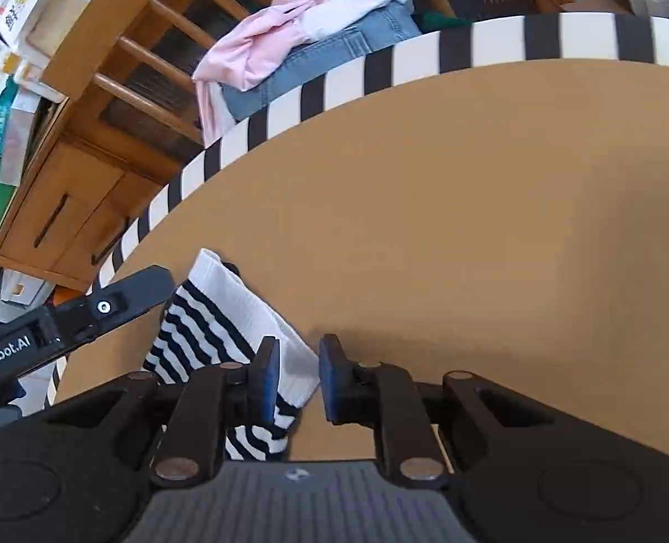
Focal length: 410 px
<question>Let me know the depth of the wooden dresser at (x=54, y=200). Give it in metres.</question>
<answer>0.618</answer>
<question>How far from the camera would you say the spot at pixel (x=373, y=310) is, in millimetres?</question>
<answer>163</answer>
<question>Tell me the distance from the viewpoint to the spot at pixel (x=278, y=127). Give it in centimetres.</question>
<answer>23.2</answer>
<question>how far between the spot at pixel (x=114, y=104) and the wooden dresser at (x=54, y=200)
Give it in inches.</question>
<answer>9.0</answer>
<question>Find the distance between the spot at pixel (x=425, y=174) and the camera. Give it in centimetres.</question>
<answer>16.6</answer>
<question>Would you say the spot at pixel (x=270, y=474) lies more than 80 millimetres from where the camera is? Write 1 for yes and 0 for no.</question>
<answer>0</answer>
